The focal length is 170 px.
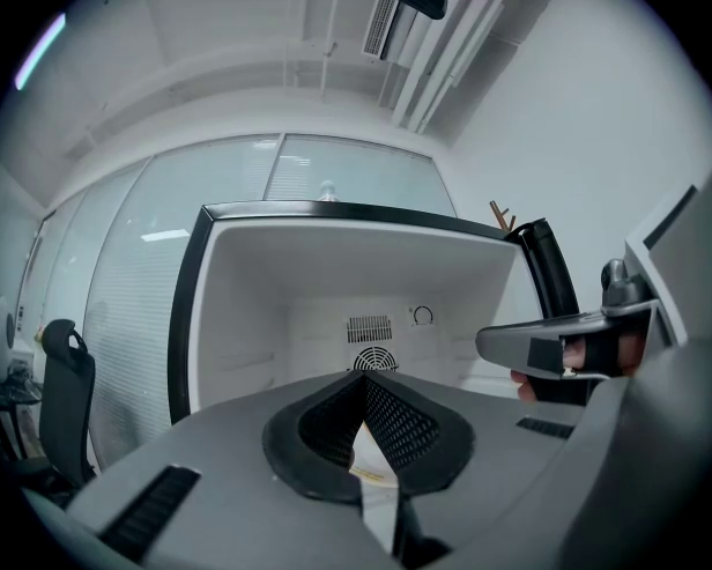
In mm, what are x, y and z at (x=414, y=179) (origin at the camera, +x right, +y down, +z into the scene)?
(358, -655, 951)

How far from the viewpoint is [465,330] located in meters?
0.310

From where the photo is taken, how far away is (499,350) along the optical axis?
0.110m

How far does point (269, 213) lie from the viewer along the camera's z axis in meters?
0.136

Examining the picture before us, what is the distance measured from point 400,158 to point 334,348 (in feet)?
4.045

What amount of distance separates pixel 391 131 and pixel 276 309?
1553 millimetres

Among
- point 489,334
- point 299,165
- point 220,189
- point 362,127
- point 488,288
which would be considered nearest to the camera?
point 489,334

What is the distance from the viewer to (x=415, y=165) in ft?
3.310

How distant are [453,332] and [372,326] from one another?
0.595 ft

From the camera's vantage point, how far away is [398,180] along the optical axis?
2.994 feet

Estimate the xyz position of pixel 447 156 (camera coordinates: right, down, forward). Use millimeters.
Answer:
(758, -1075, 1150)

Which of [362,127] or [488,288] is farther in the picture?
[362,127]

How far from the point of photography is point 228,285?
136mm

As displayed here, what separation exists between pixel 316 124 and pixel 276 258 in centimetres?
136.3

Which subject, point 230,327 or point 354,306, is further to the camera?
point 354,306

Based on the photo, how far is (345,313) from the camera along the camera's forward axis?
0.331m

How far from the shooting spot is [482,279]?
26.9 cm

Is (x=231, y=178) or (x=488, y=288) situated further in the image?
(x=231, y=178)

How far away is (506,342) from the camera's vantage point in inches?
4.09

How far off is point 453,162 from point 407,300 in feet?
4.837

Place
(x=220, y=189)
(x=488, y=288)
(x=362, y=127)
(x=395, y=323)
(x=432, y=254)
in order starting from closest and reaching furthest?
(x=432, y=254) → (x=488, y=288) → (x=395, y=323) → (x=220, y=189) → (x=362, y=127)

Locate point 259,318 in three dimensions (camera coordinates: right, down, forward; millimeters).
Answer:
(-124, 43, 207)

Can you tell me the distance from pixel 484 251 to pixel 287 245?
0.795ft
